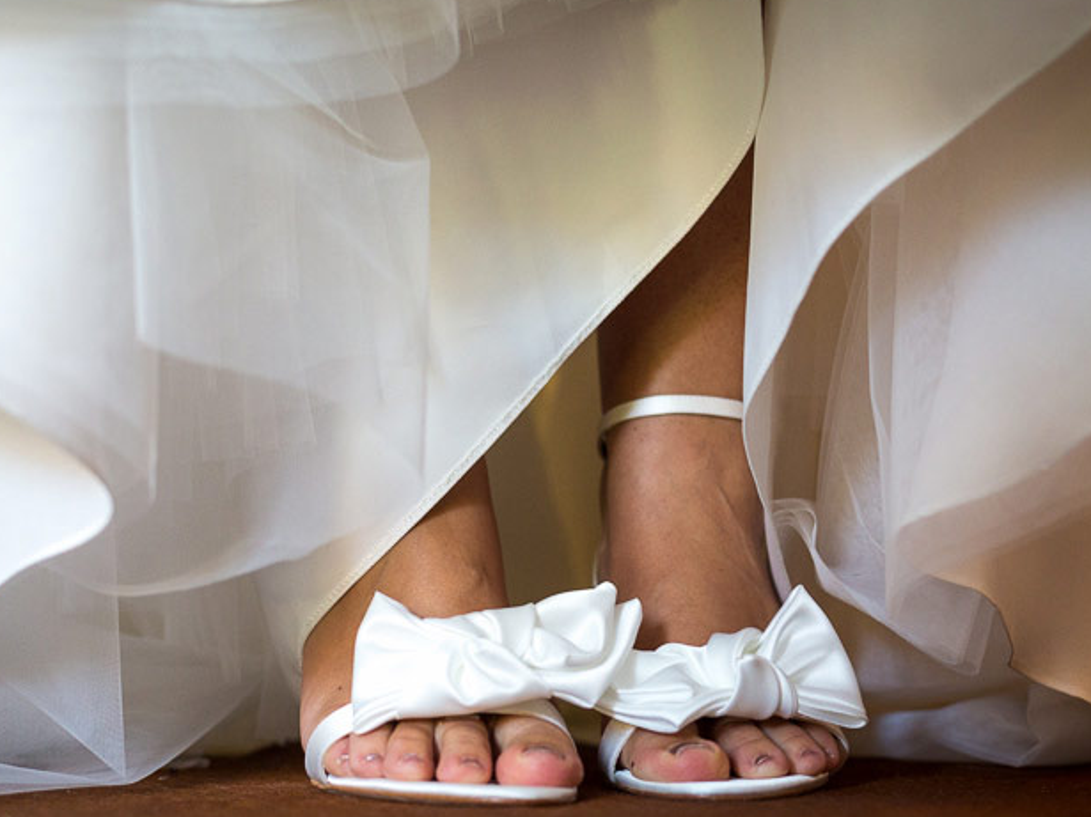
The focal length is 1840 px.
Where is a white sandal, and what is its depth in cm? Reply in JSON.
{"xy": [728, 669], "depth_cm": 65.0}
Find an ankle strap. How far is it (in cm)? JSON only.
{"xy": [667, 410], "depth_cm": 74.1}
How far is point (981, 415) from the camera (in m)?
0.640
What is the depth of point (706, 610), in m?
0.704
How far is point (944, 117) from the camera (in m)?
0.625
